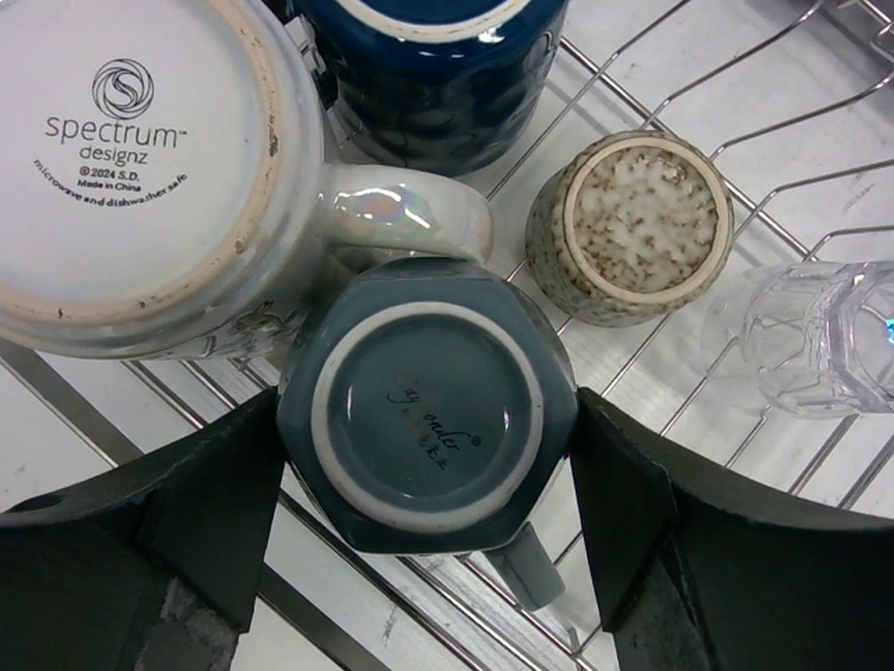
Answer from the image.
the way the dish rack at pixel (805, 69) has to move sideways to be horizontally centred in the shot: left.
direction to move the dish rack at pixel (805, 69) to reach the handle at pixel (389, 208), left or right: left
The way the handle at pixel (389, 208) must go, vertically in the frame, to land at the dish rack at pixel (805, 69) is up.
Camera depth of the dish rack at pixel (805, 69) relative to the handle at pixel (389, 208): farther.
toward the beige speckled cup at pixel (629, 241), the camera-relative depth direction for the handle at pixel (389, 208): farther
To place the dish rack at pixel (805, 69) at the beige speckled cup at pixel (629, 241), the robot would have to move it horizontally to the left in the image.
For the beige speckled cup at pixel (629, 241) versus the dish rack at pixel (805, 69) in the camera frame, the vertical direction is down.
